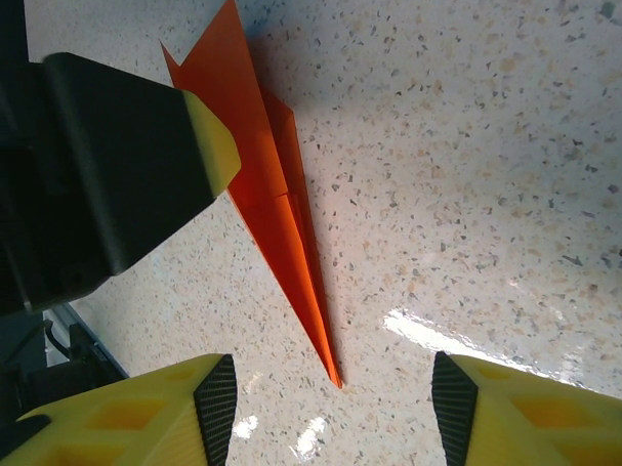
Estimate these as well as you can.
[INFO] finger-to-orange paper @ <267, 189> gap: 12.2 cm
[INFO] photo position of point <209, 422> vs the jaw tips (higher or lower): lower
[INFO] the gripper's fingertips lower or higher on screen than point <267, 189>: lower
